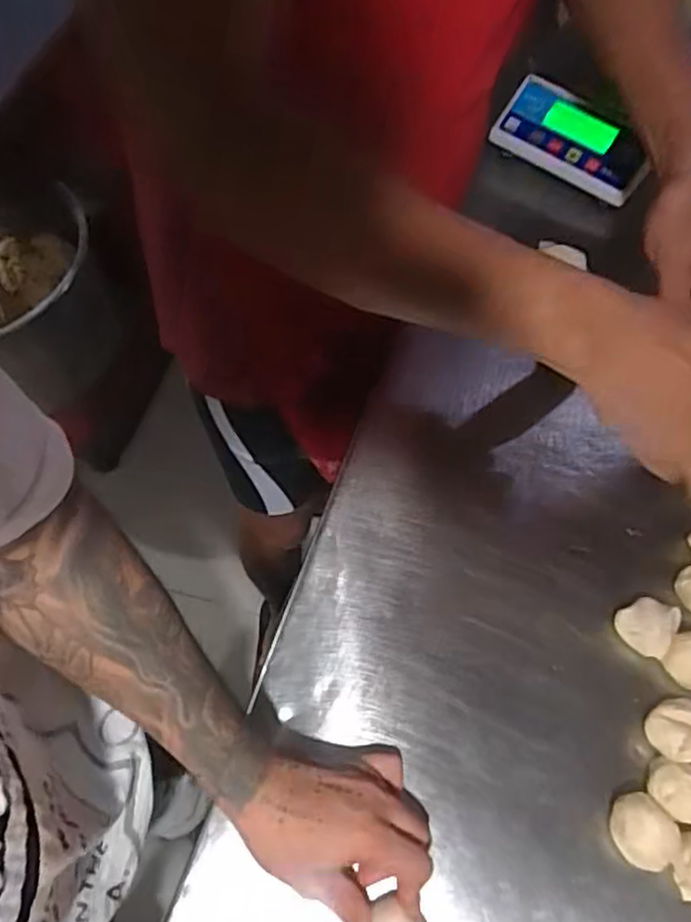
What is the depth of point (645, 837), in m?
0.457
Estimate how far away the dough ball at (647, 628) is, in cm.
54.7
